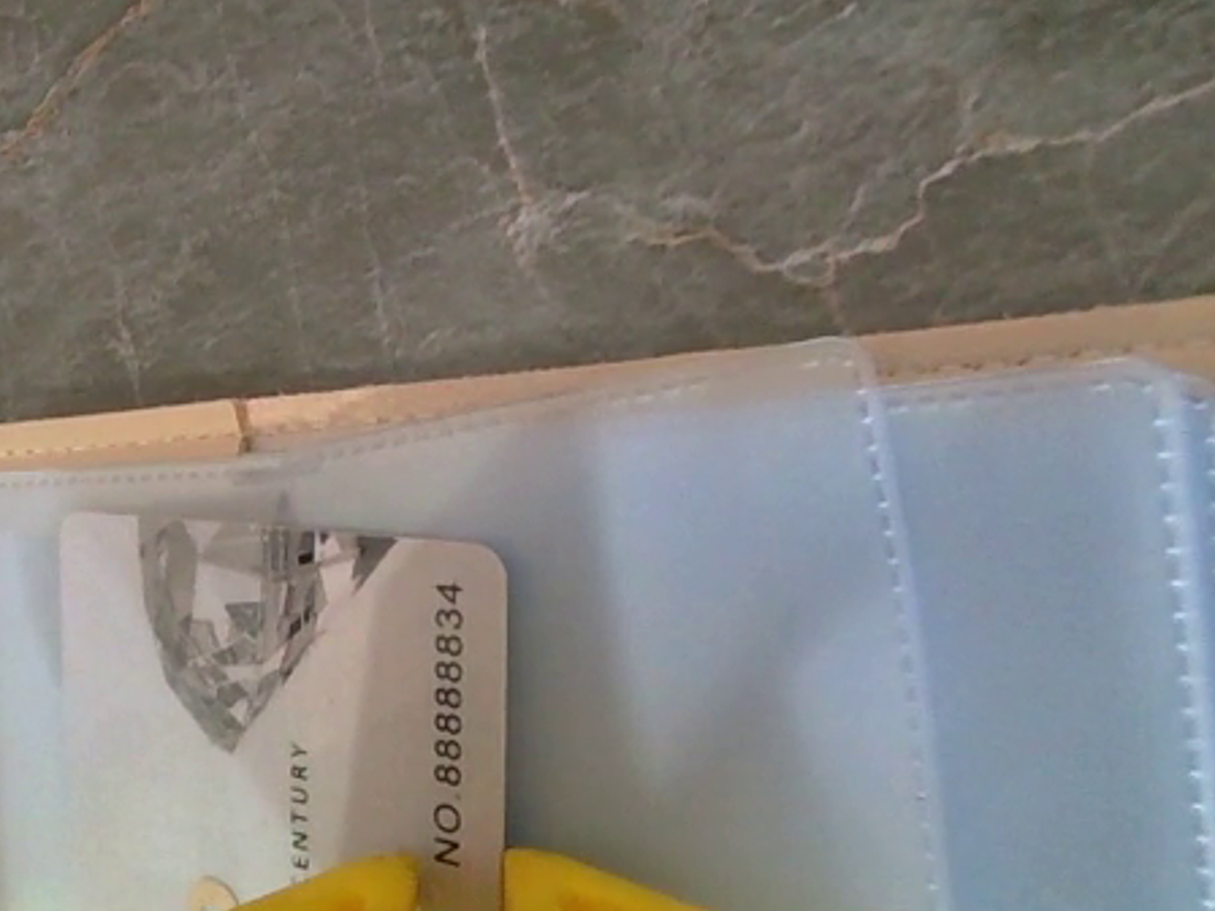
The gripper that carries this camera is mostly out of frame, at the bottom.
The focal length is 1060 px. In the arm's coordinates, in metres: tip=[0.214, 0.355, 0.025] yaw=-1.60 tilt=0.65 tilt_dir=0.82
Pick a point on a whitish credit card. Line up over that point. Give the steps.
Whitish credit card: pixel (286, 692)
Going straight down, the gripper lands at: (468, 904)
Error right in the image ≈ -0.018 m
Error up in the image ≈ 0.017 m
Image right, in the arm's axes = (cos(yaw), sin(yaw)) = (cos(-1.60), sin(-1.60)) = (-0.029, -1.000)
Image up, in the arm's axes = (-sin(yaw), cos(yaw)) = (1.000, -0.029)
Move = error right × image right + error up × image up = -0.018 × (-0.029, -1.000) + 0.017 × (1.000, -0.029) = (0.018, 0.018) m
Goal = tip + move = (0.214, 0.355) + (0.018, 0.018) = (0.232, 0.373) m
Length of the move = √(0.018² + 0.018²) = 0.025 m
Lined up to begin with (within 0.02 m)? 0.025 ≥ 0.02, so no
